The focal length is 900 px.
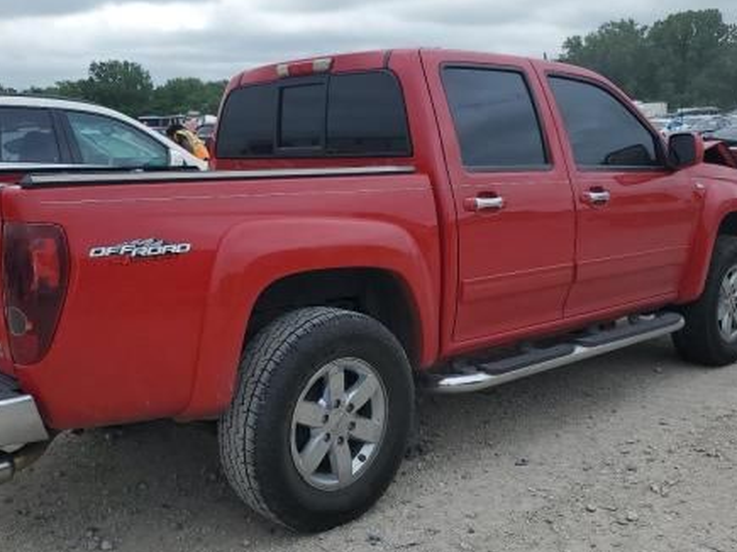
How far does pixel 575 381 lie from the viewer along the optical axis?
5413mm

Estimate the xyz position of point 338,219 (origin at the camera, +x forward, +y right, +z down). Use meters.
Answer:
(3.37, -0.11, -0.21)

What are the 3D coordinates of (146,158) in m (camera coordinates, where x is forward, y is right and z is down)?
(7.26, -1.80, -0.96)

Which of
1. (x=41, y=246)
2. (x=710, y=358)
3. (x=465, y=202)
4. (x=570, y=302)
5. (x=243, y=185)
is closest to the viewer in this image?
(x=41, y=246)

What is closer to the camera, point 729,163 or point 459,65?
point 459,65

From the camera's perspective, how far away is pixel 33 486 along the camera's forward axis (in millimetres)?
3869

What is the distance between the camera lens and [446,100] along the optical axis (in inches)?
155

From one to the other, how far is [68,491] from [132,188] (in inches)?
65.9

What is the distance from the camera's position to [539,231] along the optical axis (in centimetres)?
421

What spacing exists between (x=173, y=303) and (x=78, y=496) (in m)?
1.37

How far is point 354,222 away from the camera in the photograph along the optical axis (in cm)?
341

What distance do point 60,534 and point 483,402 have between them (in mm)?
2428

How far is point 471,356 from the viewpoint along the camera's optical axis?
4314 mm

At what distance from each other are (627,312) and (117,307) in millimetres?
3176

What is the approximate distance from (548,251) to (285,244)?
159 centimetres

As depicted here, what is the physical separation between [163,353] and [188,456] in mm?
1422

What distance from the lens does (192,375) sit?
2956 mm

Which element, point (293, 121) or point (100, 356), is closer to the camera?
point (100, 356)

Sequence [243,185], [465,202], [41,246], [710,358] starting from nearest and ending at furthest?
[41,246] < [243,185] < [465,202] < [710,358]

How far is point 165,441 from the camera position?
4.31 meters

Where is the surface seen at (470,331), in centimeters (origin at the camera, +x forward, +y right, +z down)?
(404, 45, 24)

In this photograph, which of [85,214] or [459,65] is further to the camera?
[459,65]

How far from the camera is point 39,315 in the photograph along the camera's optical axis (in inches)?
105
